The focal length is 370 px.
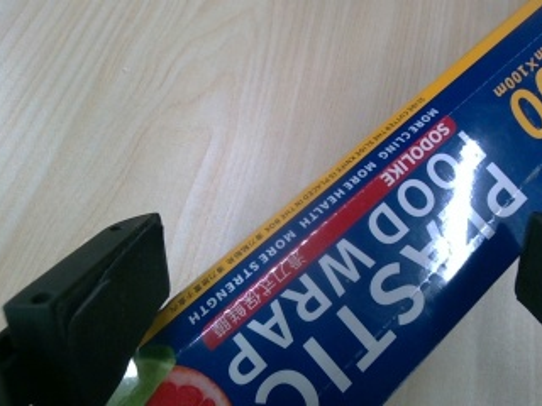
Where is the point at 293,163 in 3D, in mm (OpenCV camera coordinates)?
(10, -17, 155)

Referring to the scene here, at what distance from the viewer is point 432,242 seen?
0.265 ft

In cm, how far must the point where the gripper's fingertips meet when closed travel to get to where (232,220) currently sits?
5.0

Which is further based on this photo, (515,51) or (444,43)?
(444,43)

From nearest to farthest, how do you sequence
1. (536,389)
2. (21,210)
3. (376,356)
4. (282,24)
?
1. (376,356)
2. (536,389)
3. (21,210)
4. (282,24)

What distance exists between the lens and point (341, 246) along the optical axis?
8.1 cm

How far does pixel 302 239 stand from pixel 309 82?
4.20 inches

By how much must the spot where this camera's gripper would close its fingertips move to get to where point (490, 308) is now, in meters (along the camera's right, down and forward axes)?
(0.063, 0.033, 0.019)

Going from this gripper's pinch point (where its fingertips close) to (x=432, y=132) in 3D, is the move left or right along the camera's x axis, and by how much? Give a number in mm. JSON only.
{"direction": "right", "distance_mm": 20}

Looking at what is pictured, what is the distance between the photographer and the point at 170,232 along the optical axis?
0.486ft

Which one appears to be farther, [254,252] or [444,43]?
[444,43]

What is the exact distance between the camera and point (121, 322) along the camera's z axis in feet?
0.23

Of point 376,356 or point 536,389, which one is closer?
point 376,356

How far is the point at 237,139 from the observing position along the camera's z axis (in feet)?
0.52

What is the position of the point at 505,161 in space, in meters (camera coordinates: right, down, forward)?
(0.058, -0.010, 0.085)

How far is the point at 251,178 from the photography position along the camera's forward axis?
15.4 centimetres

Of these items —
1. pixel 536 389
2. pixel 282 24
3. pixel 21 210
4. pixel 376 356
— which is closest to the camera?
pixel 376 356

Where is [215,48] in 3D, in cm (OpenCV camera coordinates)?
(-2.5, -7.3, 17.6)

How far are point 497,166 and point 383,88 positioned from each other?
3.56 inches

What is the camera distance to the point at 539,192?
84mm

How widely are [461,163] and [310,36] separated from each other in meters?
0.12

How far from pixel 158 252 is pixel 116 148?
0.09 meters

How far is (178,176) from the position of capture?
0.510ft

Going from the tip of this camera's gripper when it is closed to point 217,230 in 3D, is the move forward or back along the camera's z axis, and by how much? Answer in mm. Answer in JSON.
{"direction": "forward", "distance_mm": 35}

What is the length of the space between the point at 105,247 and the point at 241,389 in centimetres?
3.9

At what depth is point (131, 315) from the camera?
0.07 meters
